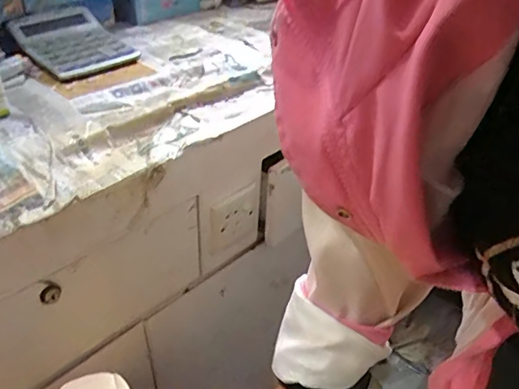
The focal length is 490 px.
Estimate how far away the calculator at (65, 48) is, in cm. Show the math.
Edges: (7, 23), (139, 56)
Physical size ≈ 20.3 cm
Size in the image = √((139 - 7)² + (56 - 23)²) = 136 px
Distance = focal length · physical size / size in the image = 490 · 20.3 / 136 = 73.1 cm
